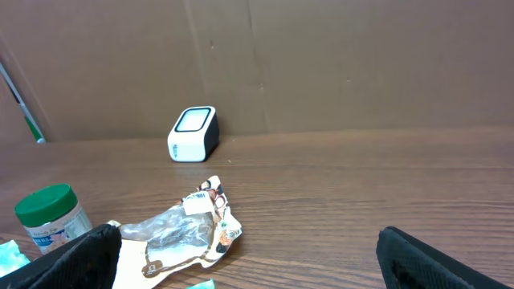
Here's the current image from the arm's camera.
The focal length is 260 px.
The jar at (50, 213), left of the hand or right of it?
I'd say left.
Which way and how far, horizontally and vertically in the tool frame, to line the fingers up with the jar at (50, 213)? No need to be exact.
Move 0.27 m left and 0.15 m down.
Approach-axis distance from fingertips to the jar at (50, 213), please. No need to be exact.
About 0.20 m, forward only.
